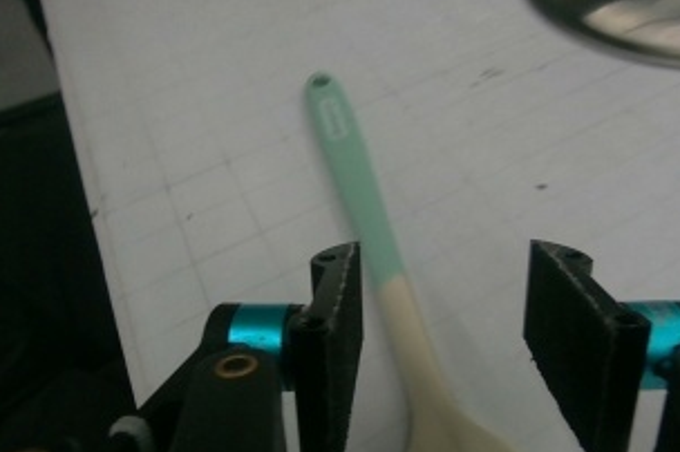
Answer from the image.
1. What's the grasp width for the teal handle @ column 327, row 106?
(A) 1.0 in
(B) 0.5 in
(B)
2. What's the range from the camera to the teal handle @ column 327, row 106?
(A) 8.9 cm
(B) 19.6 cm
(B)
